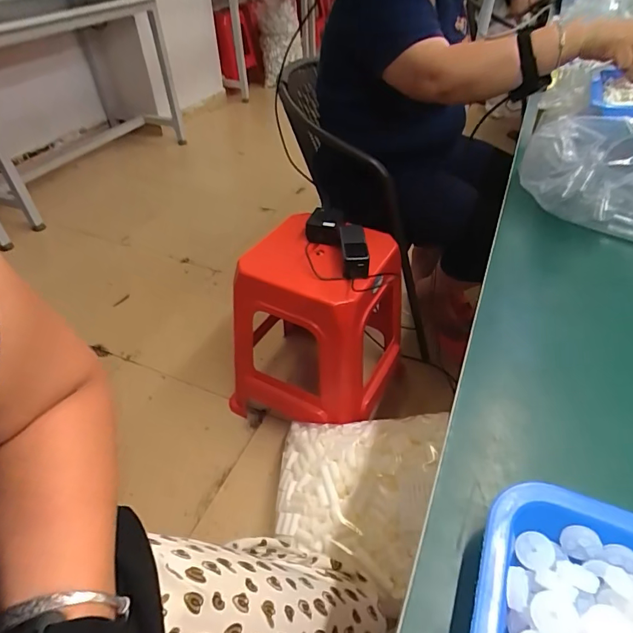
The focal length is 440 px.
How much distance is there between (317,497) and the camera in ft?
2.80

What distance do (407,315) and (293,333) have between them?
1.530ft

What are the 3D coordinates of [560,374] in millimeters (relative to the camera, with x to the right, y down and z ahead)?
(267, 63, 477)

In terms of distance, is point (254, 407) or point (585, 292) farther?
point (254, 407)

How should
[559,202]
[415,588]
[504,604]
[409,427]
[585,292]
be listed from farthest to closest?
[409,427], [559,202], [585,292], [415,588], [504,604]

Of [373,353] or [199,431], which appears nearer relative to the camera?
[199,431]

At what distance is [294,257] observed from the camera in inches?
37.79

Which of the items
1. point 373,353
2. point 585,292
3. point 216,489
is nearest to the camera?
point 585,292

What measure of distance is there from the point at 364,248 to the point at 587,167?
1.513 feet

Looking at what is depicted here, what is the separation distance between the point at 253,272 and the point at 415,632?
2.579 feet

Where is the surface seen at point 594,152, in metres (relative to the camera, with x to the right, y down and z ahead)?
(0.332, -0.195, 0.522)

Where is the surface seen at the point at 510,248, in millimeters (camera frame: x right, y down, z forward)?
(245, -86, 554)

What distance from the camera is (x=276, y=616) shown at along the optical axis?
43.7cm

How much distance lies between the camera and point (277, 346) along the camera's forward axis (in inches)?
59.70

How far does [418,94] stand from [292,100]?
1.159 feet

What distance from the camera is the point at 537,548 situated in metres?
0.26

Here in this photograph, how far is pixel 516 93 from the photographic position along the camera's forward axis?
850mm

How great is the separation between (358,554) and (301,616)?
35.2 centimetres

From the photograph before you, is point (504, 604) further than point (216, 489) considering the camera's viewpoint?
No

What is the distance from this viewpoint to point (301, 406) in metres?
1.06

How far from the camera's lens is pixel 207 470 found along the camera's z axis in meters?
1.13

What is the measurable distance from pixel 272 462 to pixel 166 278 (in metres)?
1.09

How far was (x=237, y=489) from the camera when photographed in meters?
1.07
